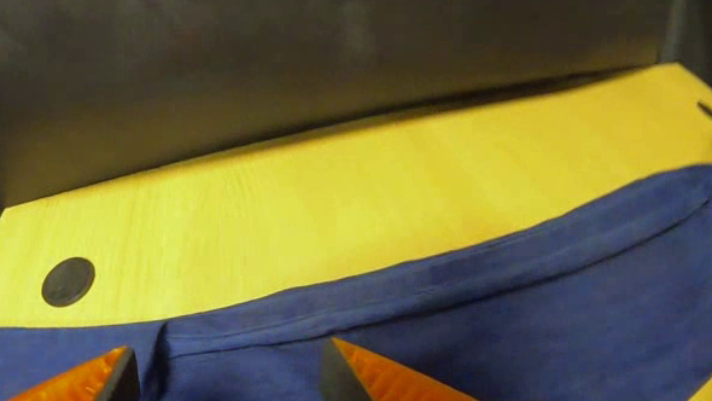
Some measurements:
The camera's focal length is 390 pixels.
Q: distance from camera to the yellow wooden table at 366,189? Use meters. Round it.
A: 0.31 m
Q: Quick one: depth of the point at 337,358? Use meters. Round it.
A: 0.14 m
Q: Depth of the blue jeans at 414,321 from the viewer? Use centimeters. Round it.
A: 22 cm
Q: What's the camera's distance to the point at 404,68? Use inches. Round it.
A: 13 in
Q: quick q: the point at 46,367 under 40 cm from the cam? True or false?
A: true
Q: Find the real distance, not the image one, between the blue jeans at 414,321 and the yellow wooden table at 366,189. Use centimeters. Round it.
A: 13 cm
